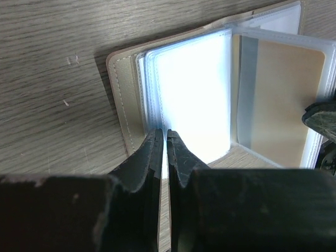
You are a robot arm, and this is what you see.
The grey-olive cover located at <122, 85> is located 4 centimetres from the end effector's fingertips.
